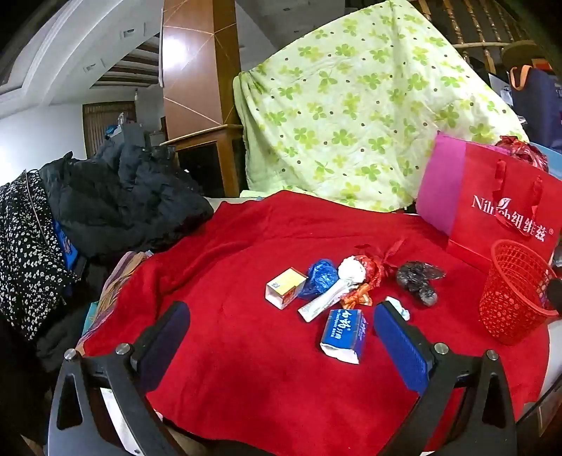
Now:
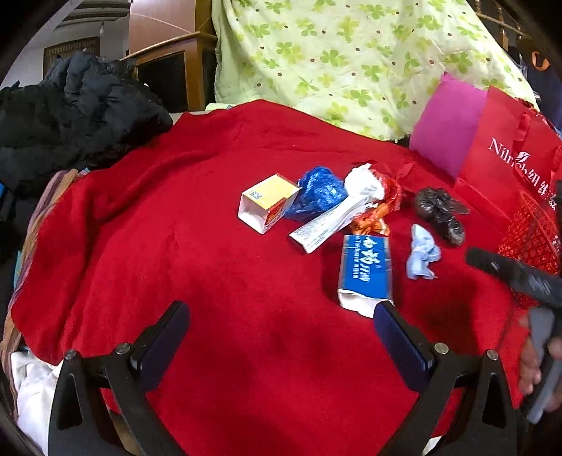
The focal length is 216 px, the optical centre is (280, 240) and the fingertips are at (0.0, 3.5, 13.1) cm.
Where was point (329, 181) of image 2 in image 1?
[326, 272]
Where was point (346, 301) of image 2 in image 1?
[328, 351]
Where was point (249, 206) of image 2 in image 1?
[272, 291]
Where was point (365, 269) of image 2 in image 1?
[339, 331]
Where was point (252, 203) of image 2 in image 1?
[273, 290]
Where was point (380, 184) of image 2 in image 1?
[363, 269]
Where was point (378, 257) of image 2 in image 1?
[350, 323]
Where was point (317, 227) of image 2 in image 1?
[313, 305]
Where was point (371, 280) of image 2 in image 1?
[342, 338]
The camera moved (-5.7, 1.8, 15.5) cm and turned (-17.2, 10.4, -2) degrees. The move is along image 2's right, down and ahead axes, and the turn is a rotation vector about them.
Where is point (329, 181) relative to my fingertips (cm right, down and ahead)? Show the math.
In image 1: (326, 272)
Lens distortion: small
With the camera's turn undone = (326, 272) rotated by (17.2, -10.4, 2) degrees = (286, 207)
Parallax in x = 286 - 329 = -43 px
Pixels from centre = 286 - 280 = 6 px
Depth = (focal length * move right - pixels from centre * move ahead) / parallax = (216 * (-5.7) - 6 * 15.5) / (-43) = (-1231.2 - 93) / (-43) = -1324.2 / (-43) = 30.8 cm
Right of the camera ~ 7.4 cm
Down from the camera ~ -8.8 cm
Offset = (right, down, depth) - fingertips = (7.4, -8.8, 30.8) - (0.0, 3.5, 13.1) = (7.4, -12.3, 17.7) cm
Between the fingers? no
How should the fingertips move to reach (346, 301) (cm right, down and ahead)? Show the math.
In image 1: (328, 351)
Lens distortion: significant, but it mostly cancels in the depth
With the camera's turn undone = (328, 351) rotated by (17.2, -10.4, 2) degrees = (283, 277)
Parallax in x = 283 - 346 = -63 px
Pixels from centre = 283 - 280 = 3 px
Depth = (focal length * move right - pixels from centre * move ahead) / parallax = (216 * (-5.7) - 3 * 15.5) / (-63) = (-1231.2 - 46.5) / (-63) = -1277.7 / (-63) = 20.3 cm
Right of the camera ~ 6.6 cm
Down from the camera ~ 6.1 cm
Offset = (right, down, depth) - fingertips = (6.6, 6.1, 20.3) - (0.0, 3.5, 13.1) = (6.6, 2.6, 7.2) cm
Between the fingers? no
